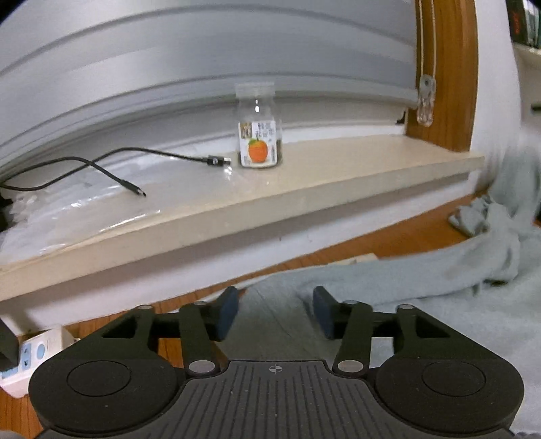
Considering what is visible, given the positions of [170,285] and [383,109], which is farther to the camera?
[383,109]

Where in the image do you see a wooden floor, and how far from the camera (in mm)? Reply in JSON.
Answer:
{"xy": [399, 236], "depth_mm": 334}

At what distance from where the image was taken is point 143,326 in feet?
0.242

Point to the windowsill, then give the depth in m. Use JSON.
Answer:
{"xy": [304, 189], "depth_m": 0.207}

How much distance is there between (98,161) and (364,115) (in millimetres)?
368

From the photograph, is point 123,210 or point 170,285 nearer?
point 123,210

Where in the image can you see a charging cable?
(131,187)

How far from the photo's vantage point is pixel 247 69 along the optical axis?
225 mm

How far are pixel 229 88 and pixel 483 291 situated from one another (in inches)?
14.13

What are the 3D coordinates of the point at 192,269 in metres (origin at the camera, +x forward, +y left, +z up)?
(0.244, 0.086, -0.042)

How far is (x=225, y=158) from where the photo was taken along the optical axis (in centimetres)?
24.9

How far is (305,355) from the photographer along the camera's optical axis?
19.2 centimetres

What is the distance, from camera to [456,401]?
0.119 feet

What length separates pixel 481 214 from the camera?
33.5 centimetres

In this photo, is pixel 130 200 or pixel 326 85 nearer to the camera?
pixel 130 200

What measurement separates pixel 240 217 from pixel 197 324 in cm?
12.0

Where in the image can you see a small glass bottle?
[258, 135]

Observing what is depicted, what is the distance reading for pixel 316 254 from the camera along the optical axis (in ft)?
0.999

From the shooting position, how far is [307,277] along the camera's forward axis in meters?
0.264

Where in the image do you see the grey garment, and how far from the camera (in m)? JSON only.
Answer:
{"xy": [422, 287], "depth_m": 0.231}

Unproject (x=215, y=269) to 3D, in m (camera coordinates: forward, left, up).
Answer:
(0.255, 0.064, -0.043)

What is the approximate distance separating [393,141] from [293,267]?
0.261m
